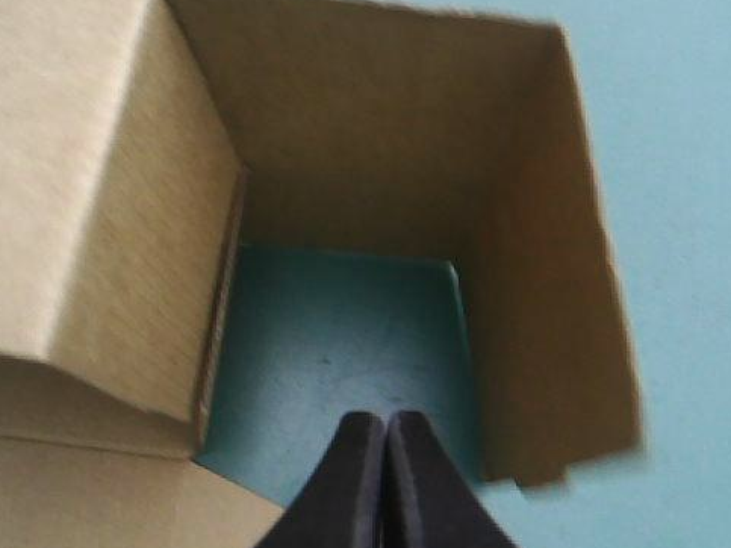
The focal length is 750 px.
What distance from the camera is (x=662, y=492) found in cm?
33.1

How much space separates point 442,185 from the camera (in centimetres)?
29.3

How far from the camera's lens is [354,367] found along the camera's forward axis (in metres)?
0.341

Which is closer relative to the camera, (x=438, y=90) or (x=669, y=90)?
(x=438, y=90)

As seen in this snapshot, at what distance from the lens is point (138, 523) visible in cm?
30.9

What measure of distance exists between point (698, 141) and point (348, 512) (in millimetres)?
372

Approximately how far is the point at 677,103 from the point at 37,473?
0.363 m

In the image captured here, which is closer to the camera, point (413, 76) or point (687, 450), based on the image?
point (413, 76)

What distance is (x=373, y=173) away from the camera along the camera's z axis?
0.950 feet

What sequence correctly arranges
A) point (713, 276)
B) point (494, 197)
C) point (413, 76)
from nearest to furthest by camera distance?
1. point (413, 76)
2. point (494, 197)
3. point (713, 276)

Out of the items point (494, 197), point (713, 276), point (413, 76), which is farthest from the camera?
point (713, 276)

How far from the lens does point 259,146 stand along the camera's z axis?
0.919 feet

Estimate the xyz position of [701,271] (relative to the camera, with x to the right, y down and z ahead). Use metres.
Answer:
(0.167, -0.001, 0.371)

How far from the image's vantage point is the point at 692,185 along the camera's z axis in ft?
1.274

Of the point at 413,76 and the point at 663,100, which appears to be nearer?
the point at 413,76

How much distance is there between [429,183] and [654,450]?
162 mm

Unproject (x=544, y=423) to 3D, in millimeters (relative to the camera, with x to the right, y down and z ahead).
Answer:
(61, 51, 255)

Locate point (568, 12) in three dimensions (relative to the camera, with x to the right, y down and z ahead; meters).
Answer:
(0.114, -0.147, 0.421)

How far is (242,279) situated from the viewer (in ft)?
1.153

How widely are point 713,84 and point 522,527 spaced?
10.37 inches

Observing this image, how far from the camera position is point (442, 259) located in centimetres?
36.1

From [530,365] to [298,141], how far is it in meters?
0.117

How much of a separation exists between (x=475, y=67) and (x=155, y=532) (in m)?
0.221
